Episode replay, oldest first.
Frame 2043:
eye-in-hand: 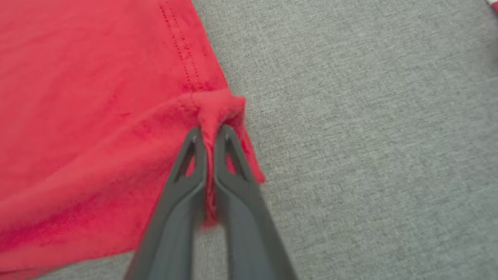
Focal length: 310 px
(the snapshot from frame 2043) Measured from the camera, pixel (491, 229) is 13.8 cm away.
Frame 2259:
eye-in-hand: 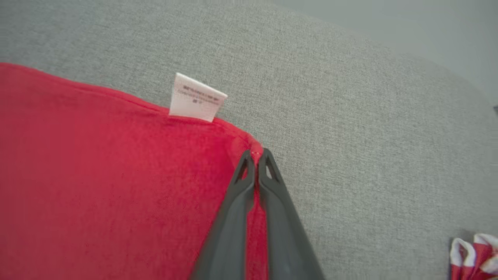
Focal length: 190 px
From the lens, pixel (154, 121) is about 12.2 cm away.
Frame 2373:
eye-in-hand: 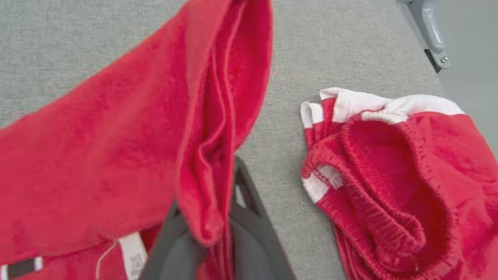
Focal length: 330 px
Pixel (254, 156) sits 22.5 cm from the camera.
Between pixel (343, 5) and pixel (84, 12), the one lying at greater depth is pixel (343, 5).
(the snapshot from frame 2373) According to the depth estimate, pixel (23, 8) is 21.7 cm from the camera.
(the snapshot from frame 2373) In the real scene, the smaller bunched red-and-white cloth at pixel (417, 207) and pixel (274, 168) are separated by 8.7 cm, point to point.
